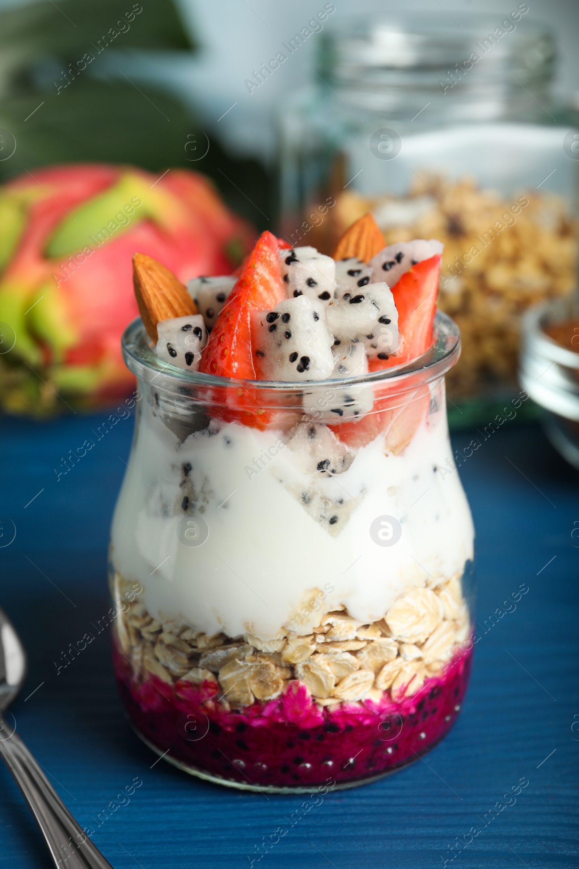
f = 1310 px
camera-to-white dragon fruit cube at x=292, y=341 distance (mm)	262
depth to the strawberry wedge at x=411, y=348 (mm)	282
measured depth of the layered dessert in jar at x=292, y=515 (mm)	268
